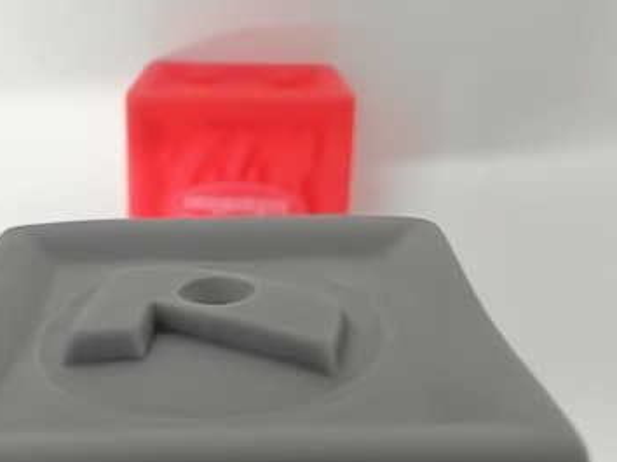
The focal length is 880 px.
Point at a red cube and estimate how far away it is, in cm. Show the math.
Pixel: (232, 140)
Endpoints: (128, 138), (351, 138)
Size in pixels = 351 - 128 = 223 px
True size ~ 5.3 cm
Distance = focal length * true size / size in pixels = 880 * 5.3 / 223 = 20.9 cm
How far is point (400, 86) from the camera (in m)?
0.256
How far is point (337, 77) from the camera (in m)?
0.244
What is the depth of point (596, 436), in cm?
28.7
